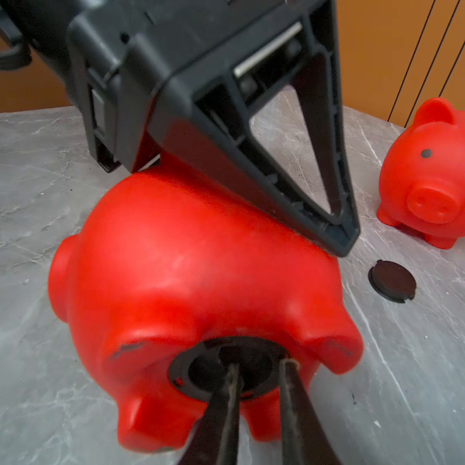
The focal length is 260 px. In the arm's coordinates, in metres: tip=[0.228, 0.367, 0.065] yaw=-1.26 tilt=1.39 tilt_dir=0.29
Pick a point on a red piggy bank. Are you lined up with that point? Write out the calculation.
Red piggy bank: pixel (455, 160)
Spot straight below the gripper: (261, 376)
Offset right in the picture ≈ 0.142 m
Offset up in the picture ≈ 0.139 m
Picture right, in the arm's axes = (cos(yaw), sin(yaw)) = (cos(-1.26), sin(-1.26)) = (0.306, -0.952)
Picture up, in the arm's axes = (-sin(yaw), cos(yaw)) = (0.952, 0.306)
Move = offset right * picture right + offset up * picture up = 0.142 * (0.306, -0.952) + 0.139 * (0.952, 0.306) = (0.176, -0.093) m
New position = tip + move = (0.228, 0.367) + (0.176, -0.093) = (0.404, 0.274) m
Length of the move = sqrt(0.176^2 + (-0.093)^2) = 0.199 m
Lined up (within 0.02 m)? 0.199 >= 0.02, so no
